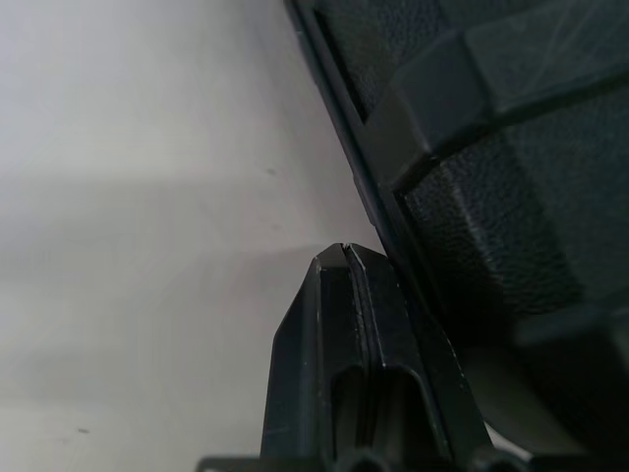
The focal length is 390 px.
The surface at (294, 354) lies at a distance from the surface at (407, 33) of about 56 mm.
The segment joining the surface at (198, 150) and the surface at (496, 106) has a length of 80 mm.
Comparing how far the surface at (246, 237) and the surface at (407, 33) are from the camera, the farther is the surface at (246, 237).
Depth comparison of the surface at (198, 150) and the surface at (496, 106): the farther is the surface at (198, 150).
In the real scene, the surface at (246, 237) and the surface at (377, 107) are separated by 53 mm, point to point.
Relative to the camera, the surface at (377, 107) sits at a depth of 72 mm.
Along the camera's viewing axis, the surface at (393, 448) is 62 mm out.
Judging by eye, the surface at (294, 354) is 63 mm from the camera.
